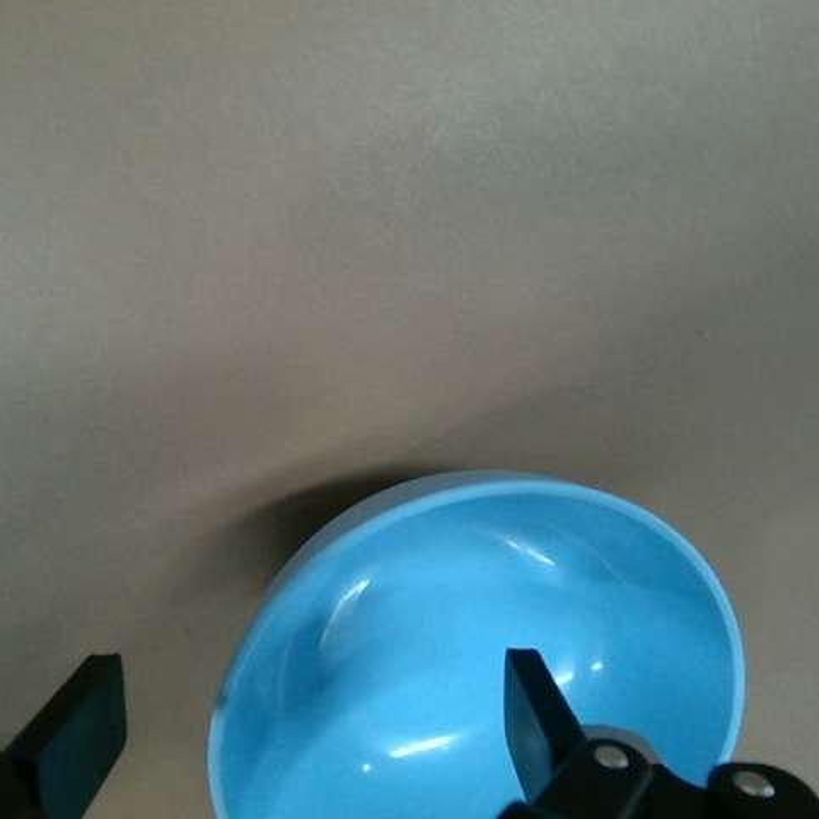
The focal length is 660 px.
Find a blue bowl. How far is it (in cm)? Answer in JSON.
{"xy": [359, 712], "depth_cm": 19.6}
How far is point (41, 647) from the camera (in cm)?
19.4
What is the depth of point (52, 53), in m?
0.159
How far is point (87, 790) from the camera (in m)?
0.131
